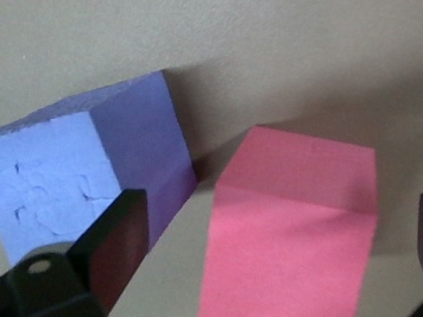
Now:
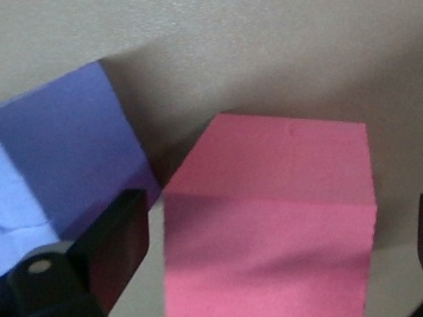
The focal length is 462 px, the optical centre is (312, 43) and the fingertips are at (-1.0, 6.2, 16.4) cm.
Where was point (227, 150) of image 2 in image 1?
[261, 158]
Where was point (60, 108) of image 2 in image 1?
[134, 108]
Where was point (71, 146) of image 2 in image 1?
[141, 139]
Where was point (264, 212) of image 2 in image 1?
[289, 211]
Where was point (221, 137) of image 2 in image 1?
[256, 146]
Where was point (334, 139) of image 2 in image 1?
[348, 158]
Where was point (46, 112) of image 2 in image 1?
[126, 110]
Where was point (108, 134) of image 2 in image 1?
[165, 133]
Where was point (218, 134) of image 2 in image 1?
[254, 144]
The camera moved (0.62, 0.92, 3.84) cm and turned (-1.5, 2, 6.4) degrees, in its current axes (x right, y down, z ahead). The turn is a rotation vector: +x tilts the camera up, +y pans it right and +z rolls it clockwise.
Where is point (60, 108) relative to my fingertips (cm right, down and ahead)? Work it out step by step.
Same point in image 1: (134, 108)
Lens distortion: small
With the camera's turn undone = (134, 108) rotated by (1.5, -2, -6.4) degrees = (124, 117)
Shift in x = 124 - 60 = 64 px
Pixels from centre = 124 - 312 = -188 px
Depth = (focal length * move right - pixels from centre * move ahead) / shift = (462 * 0.62 - (-188) * 3.84) / 64 = (286.44 - (-721.92)) / 64 = 1008.36 / 64 = 15.8 cm
Right of the camera = (x - centre x) * depth / focal length = (60 - 312) * 15.8 / 462 = -8.6 cm
Down from the camera = (y - centre y) * depth / focal length = (108 - 43) * 15.8 / 462 = 2.2 cm
Offset = (right, down, depth) - fingertips = (-8.6, 2.2, 15.8) - (-1.0, 6.2, 16.4) = (-7.6, -4.0, -0.6) cm
Is that point where the fingertips would close? no
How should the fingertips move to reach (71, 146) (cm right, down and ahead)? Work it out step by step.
Same point in image 1: (141, 139)
Lens distortion: small
With the camera's turn undone = (141, 139) rotated by (1.5, -2, -6.4) degrees = (135, 147)
Shift in x = 135 - 71 = 64 px
Pixels from centre = 135 - 312 = -177 px
Depth = (focal length * move right - pixels from centre * move ahead) / shift = (462 * 0.62 - (-177) * 3.84) / 64 = (286.44 - (-679.68)) / 64 = 966.12 / 64 = 15.1 cm
Right of the camera = (x - centre x) * depth / focal length = (71 - 312) * 15.1 / 462 = -7.9 cm
Down from the camera = (y - centre y) * depth / focal length = (146 - 43) * 15.1 / 462 = 3.4 cm
Offset = (right, down, depth) - fingertips = (-7.9, 3.4, 15.1) - (-1.0, 6.2, 16.4) = (-6.9, -2.8, -1.3) cm
Is that point where the fingertips would close? no
